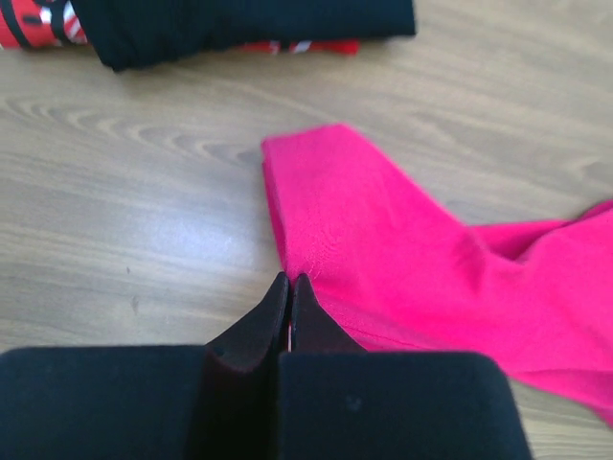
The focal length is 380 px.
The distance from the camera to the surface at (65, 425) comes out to 0.030 meters.
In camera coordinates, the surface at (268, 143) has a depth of 0.303 meters.
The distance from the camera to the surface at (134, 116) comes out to 0.291 meters.
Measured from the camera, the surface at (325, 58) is 0.328 meters away.
